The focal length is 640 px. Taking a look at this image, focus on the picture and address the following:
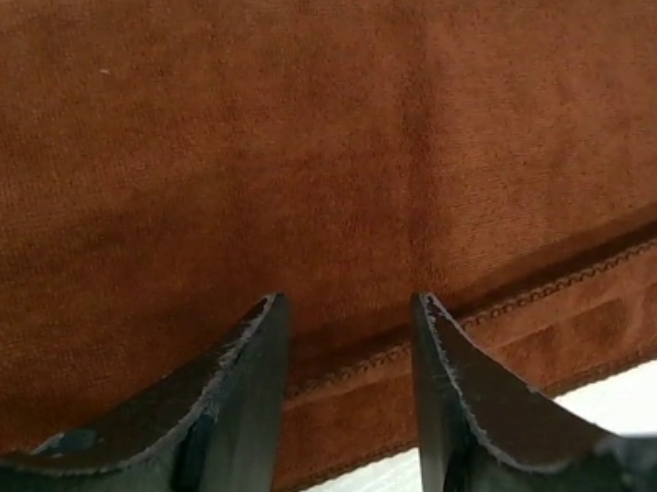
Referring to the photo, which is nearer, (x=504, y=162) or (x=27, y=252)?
(x=27, y=252)

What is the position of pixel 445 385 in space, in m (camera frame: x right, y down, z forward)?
(0.017, 0.020, 0.093)

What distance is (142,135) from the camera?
0.162 meters

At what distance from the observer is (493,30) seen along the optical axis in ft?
0.632

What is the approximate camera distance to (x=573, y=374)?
8.86 inches

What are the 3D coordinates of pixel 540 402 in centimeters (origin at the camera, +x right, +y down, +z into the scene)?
(2.8, 2.1, 8.5)

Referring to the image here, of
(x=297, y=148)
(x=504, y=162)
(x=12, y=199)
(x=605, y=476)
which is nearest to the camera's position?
(x=605, y=476)

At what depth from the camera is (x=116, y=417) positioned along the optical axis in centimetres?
8.6

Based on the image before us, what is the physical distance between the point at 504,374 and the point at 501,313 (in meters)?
0.113

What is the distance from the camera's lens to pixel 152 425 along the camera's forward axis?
8.2 cm

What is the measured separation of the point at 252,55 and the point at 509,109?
8.3 cm

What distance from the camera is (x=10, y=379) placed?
159mm

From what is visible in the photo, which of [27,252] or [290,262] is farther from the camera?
[290,262]

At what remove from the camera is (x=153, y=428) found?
3.16 inches

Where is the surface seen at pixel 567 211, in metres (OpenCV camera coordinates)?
(0.081, -0.012, 0.212)

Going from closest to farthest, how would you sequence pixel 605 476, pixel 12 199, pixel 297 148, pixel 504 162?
pixel 605 476 → pixel 12 199 → pixel 297 148 → pixel 504 162

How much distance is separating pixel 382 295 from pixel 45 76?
0.106 meters

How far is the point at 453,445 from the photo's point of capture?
0.076 m

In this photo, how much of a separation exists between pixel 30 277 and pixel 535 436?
127mm

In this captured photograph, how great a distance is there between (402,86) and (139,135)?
75 mm

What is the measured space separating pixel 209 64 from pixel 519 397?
0.118 metres

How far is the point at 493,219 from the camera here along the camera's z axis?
0.201 m

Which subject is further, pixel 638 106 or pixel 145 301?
pixel 638 106
